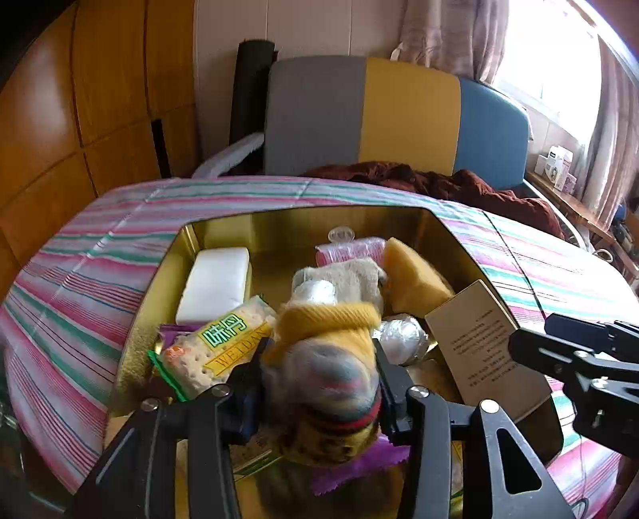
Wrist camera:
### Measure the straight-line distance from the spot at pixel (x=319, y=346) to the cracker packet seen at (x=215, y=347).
Approximately 90 millimetres

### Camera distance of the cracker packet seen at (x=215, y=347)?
Approximately 137 millimetres

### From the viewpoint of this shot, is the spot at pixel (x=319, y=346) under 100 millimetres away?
Yep

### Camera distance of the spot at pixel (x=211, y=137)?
Approximately 1111 millimetres

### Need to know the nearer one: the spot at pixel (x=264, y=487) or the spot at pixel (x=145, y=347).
The spot at pixel (x=264, y=487)

